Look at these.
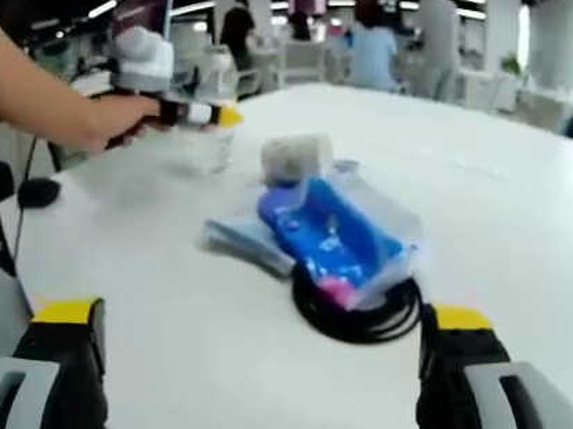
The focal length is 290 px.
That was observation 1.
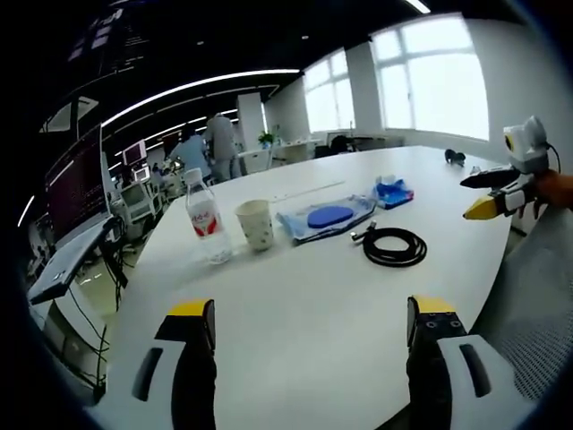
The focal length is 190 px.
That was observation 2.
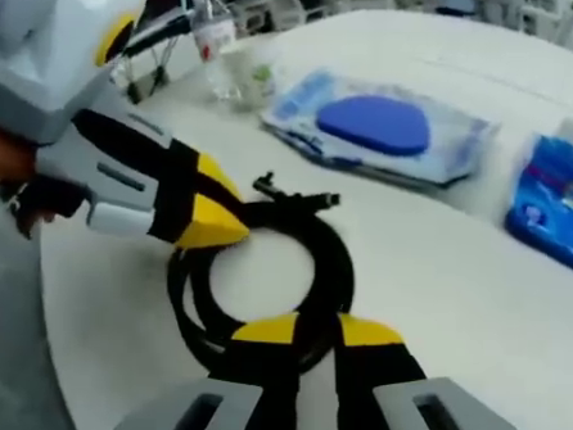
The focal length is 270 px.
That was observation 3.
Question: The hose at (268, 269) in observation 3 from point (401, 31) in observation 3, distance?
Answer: Best guess: 24.6in.

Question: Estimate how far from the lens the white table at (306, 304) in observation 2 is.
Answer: Looks like 9.0in.

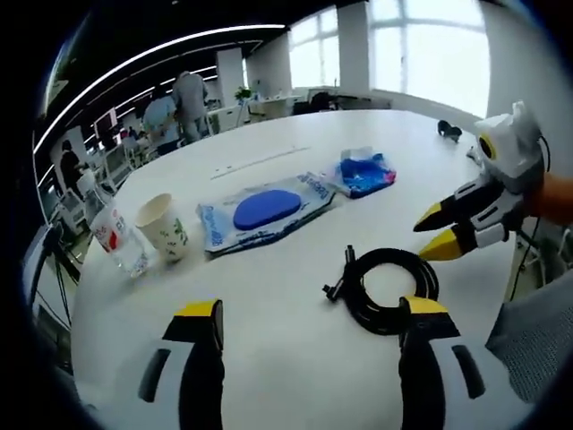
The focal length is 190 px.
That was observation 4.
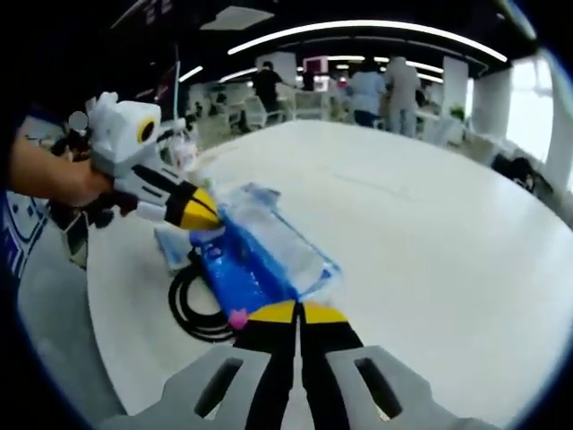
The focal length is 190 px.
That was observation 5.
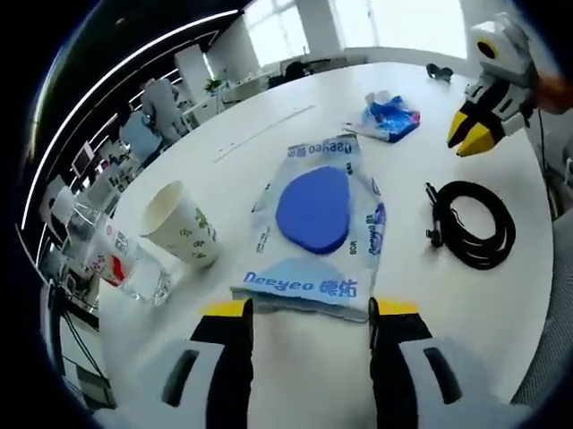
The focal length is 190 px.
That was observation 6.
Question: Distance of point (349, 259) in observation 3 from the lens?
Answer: Approximately 5.6in.

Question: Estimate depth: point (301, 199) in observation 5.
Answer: Looks like 13.8in.

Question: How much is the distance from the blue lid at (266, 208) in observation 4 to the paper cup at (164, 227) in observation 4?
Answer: Roughly 6.1in in a straight line.

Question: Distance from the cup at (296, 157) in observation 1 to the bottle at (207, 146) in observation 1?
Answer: About 5.5in.

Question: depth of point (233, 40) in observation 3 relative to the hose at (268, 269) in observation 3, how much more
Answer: I'd say 5.9in.

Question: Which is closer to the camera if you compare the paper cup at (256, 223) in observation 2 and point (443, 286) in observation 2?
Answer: Going with point (443, 286) in observation 2.

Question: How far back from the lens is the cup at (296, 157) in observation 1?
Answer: I'd say 13.9in.

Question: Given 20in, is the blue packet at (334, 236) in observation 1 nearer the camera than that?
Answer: Yes

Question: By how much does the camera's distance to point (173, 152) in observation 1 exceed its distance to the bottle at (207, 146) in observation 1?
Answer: by 4.5in

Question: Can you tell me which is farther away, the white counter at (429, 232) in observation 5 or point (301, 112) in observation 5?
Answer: The farther one is point (301, 112) in observation 5.

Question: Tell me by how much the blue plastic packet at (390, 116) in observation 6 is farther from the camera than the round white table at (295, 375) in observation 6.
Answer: My estimate is 6.9in.

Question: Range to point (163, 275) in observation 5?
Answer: It's about 8.7in away.

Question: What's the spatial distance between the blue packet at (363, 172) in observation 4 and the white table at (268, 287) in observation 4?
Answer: 10.9in

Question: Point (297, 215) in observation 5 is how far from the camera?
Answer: Approximately 12.3in.

